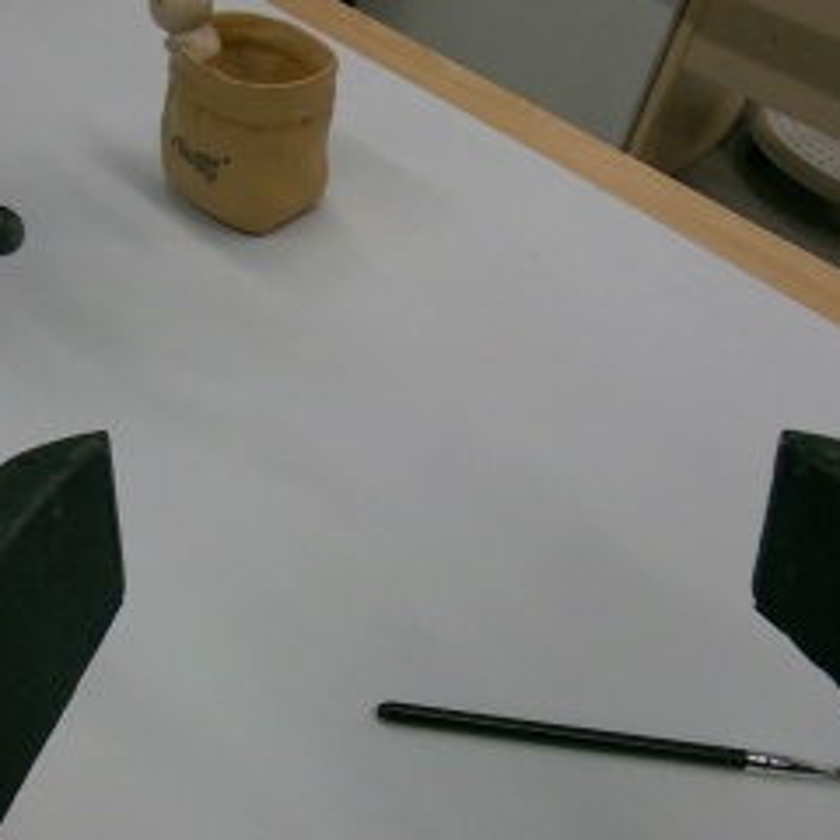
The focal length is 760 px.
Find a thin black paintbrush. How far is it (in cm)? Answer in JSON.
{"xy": [400, 712], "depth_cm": 22.6}
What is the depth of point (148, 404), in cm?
29.5
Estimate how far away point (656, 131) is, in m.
1.514
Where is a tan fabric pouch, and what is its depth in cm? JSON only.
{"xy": [250, 103], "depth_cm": 32.4}
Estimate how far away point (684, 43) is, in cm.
136.8
